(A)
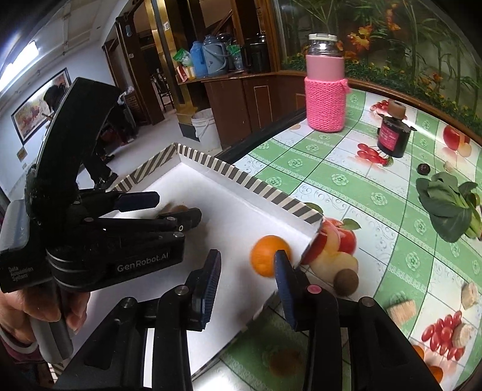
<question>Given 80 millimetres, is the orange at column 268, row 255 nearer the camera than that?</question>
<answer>no</answer>
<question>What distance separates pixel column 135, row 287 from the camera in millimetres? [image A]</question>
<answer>About 149 millimetres from the camera.</answer>
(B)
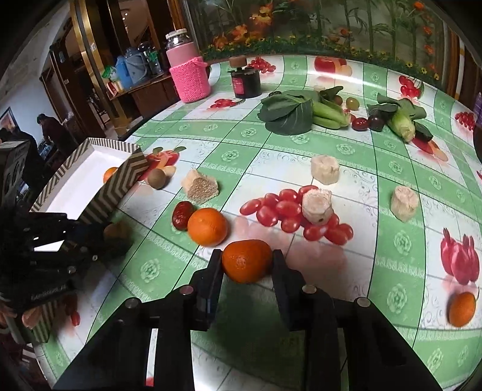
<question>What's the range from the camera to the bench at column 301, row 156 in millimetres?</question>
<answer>193 millimetres from the camera.</answer>
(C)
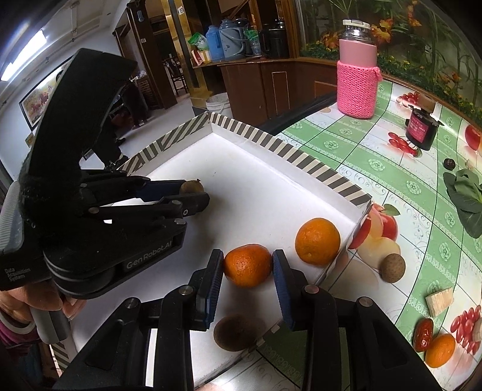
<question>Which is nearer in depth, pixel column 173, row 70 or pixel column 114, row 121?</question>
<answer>Pixel column 114, row 121 is nearer.</answer>
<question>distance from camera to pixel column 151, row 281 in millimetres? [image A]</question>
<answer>153 millimetres or so.</answer>
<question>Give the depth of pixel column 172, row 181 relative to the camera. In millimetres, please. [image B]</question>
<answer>That's 204 millimetres.</answer>
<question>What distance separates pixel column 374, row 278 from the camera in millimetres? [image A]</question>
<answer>Around 123 millimetres.</answer>
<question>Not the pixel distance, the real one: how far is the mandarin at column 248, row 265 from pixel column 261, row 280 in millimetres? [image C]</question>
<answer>~15 millimetres</answer>
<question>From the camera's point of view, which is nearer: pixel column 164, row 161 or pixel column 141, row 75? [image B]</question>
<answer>The closer one is pixel column 164, row 161.</answer>
